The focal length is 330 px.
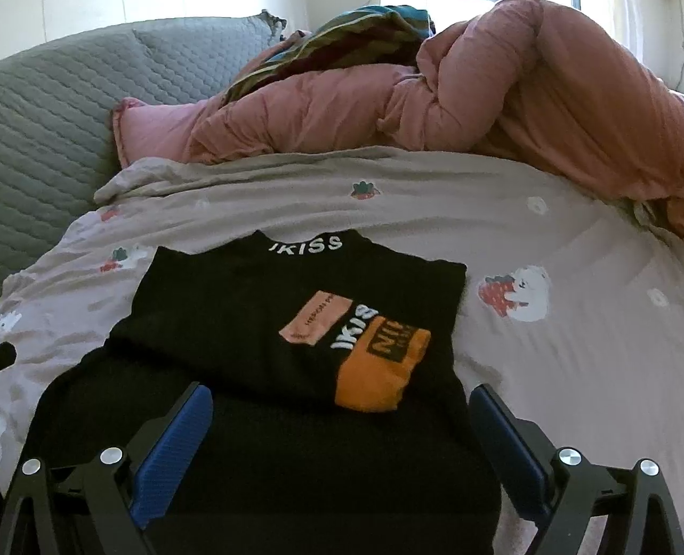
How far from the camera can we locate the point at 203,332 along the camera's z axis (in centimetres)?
28.8

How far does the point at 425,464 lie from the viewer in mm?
169

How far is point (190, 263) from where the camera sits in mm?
406

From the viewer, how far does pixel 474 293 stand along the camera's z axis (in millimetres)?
334

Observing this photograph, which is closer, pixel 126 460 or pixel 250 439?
pixel 126 460

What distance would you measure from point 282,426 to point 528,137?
63.0cm

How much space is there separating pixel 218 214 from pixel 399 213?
298 millimetres

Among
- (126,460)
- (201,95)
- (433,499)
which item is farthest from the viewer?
(201,95)

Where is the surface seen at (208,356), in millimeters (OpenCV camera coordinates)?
(-118, 68, 264)

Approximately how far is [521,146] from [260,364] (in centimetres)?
59.5

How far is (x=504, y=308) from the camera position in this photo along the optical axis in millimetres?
312

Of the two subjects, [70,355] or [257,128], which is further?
[257,128]

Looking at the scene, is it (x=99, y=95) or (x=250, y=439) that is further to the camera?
(x=99, y=95)

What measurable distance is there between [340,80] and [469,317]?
1.768ft

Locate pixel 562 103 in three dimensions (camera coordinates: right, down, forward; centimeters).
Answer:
(38.3, -31.2, 41.6)

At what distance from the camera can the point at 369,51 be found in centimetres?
59.2

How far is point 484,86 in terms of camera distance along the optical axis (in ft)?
1.508

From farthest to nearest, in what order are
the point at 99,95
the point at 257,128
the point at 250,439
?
the point at 99,95, the point at 257,128, the point at 250,439

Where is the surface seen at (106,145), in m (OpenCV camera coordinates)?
(-0.686, -0.401, 0.721)

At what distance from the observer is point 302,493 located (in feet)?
0.523

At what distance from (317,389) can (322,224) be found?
11.00 inches

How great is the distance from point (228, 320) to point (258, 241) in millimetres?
157

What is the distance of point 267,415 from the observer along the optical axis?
218 mm
